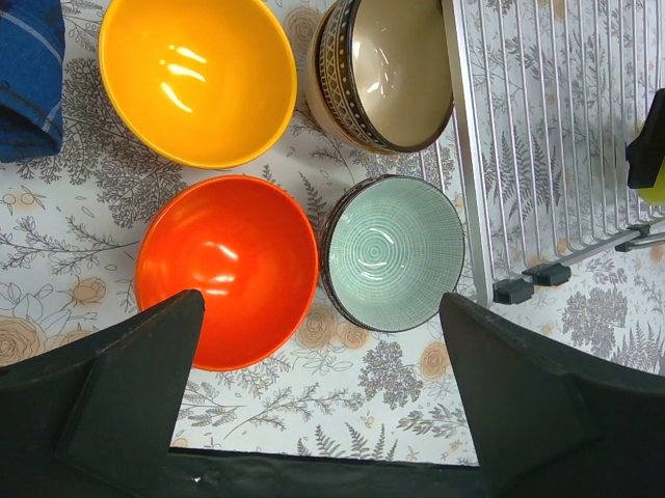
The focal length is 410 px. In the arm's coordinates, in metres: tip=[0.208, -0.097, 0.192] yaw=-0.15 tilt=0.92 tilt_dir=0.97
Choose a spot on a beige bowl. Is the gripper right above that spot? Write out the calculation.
Beige bowl: at (384, 67)
Spot straight below the gripper: (223, 266)
Error right in the image ≈ 0.123 m
Error up in the image ≈ 0.143 m
Image right, in the arm's axes = (cos(yaw), sin(yaw)) = (cos(-0.15), sin(-0.15)) = (0.989, -0.149)
Image up, in the arm's axes = (-sin(yaw), cos(yaw)) = (0.149, 0.989)
Move = error right * image right + error up * image up = 0.123 * (0.989, -0.149) + 0.143 * (0.149, 0.989) = (0.143, 0.123) m
Goal = tip + move = (0.208, -0.097) + (0.143, 0.123) = (0.351, 0.026) m
Distance to move = sqrt(0.143^2 + 0.123^2) = 0.189 m
Lined up (within 0.02 m)? 0.189 >= 0.02, so no
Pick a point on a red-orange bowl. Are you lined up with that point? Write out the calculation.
Red-orange bowl: at (234, 239)
Spot straight below the gripper: (223, 266)
Error right in the image ≈ 0.007 m
Error up in the image ≈ 0.017 m
Image right, in the arm's axes = (cos(yaw), sin(yaw)) = (cos(-0.15), sin(-0.15)) = (0.989, -0.149)
Image up, in the arm's axes = (-sin(yaw), cos(yaw)) = (0.149, 0.989)
Move = error right * image right + error up * image up = 0.007 * (0.989, -0.149) + 0.017 * (0.149, 0.989) = (0.009, 0.016) m
Goal = tip + move = (0.208, -0.097) + (0.009, 0.016) = (0.217, -0.081) m
Distance to move = sqrt(0.009^2 + 0.016^2) = 0.018 m
Lined up (within 0.02 m)? 0.018 < 0.02, so yes
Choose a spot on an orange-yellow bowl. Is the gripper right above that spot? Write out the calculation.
Orange-yellow bowl: at (200, 77)
Spot straight below the gripper: (223, 266)
Error right in the image ≈ -0.008 m
Error up in the image ≈ 0.121 m
Image right, in the arm's axes = (cos(yaw), sin(yaw)) = (cos(-0.15), sin(-0.15)) = (0.989, -0.149)
Image up, in the arm's axes = (-sin(yaw), cos(yaw)) = (0.149, 0.989)
Move = error right * image right + error up * image up = -0.008 * (0.989, -0.149) + 0.121 * (0.149, 0.989) = (0.010, 0.121) m
Goal = tip + move = (0.208, -0.097) + (0.010, 0.121) = (0.218, 0.024) m
Distance to move = sqrt(0.010^2 + 0.121^2) = 0.121 m
Lined up (within 0.02 m)? 0.121 >= 0.02, so no
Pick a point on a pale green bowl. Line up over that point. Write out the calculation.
Pale green bowl: at (396, 251)
Spot straight below the gripper: (223, 266)
Error right in the image ≈ 0.134 m
Error up in the image ≈ 0.005 m
Image right, in the arm's axes = (cos(yaw), sin(yaw)) = (cos(-0.15), sin(-0.15)) = (0.989, -0.149)
Image up, in the arm's axes = (-sin(yaw), cos(yaw)) = (0.149, 0.989)
Move = error right * image right + error up * image up = 0.134 * (0.989, -0.149) + 0.005 * (0.149, 0.989) = (0.133, -0.015) m
Goal = tip + move = (0.208, -0.097) + (0.133, -0.015) = (0.341, -0.112) m
Distance to move = sqrt(0.133^2 + (-0.015)^2) = 0.134 m
Already lined up (within 0.02 m)? 0.134 >= 0.02, so no
